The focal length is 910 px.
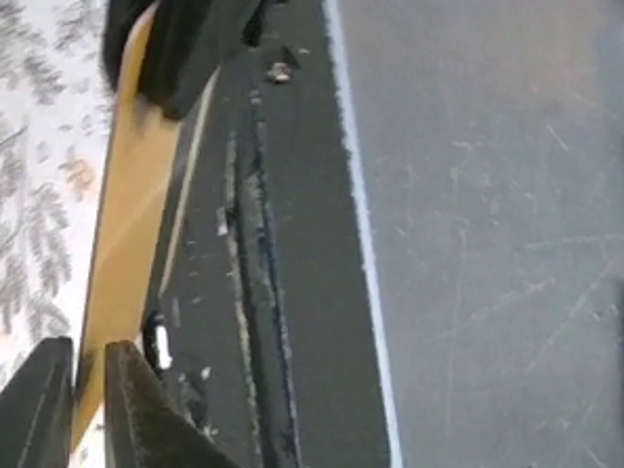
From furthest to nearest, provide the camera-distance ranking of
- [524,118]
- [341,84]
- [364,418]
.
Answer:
[524,118], [341,84], [364,418]

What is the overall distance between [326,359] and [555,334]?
0.193 m

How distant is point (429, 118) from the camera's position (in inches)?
18.82

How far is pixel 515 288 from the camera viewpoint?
505 millimetres

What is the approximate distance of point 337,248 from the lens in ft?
1.305

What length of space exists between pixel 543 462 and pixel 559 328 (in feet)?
0.257

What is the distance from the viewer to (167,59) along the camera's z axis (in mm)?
110

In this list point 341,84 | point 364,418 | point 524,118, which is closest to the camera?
point 364,418

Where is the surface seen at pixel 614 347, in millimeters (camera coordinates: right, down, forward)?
(169, 66, 575)

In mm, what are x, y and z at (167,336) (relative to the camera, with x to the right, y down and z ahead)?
(-52, 37, 319)

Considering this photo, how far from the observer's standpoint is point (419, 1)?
496 mm

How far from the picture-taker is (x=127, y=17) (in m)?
0.110

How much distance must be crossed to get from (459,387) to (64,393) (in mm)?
345

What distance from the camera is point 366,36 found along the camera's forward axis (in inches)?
17.82

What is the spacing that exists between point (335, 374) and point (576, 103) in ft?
1.011

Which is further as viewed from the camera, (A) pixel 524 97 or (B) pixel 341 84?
(A) pixel 524 97

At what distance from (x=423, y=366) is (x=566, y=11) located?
30.5 centimetres

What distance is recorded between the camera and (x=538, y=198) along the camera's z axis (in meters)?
0.546

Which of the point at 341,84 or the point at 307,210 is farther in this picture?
the point at 341,84

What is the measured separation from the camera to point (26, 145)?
0.949ft

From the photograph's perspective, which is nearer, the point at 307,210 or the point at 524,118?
the point at 307,210

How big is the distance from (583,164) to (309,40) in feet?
0.821

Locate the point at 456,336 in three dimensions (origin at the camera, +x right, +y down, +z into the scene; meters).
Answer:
(0.065, 0.049, 0.456)
